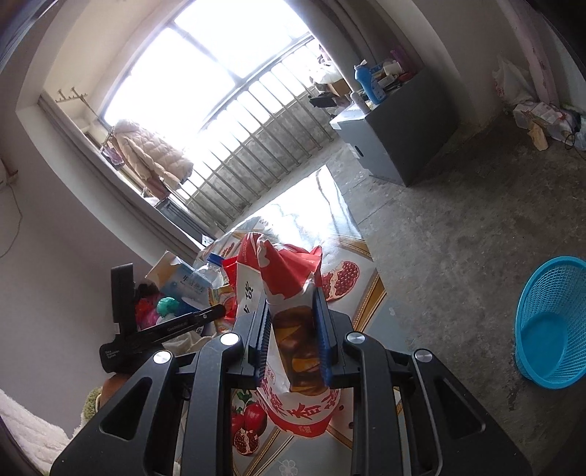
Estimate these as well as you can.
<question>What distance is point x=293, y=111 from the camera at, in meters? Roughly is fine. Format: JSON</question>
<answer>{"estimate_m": 2.01}</answer>
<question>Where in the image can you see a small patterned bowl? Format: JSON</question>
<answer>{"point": null}</answer>
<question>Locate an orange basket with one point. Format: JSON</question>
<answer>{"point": null}</answer>
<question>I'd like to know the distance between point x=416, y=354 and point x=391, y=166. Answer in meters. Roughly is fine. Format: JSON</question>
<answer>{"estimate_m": 1.06}</answer>
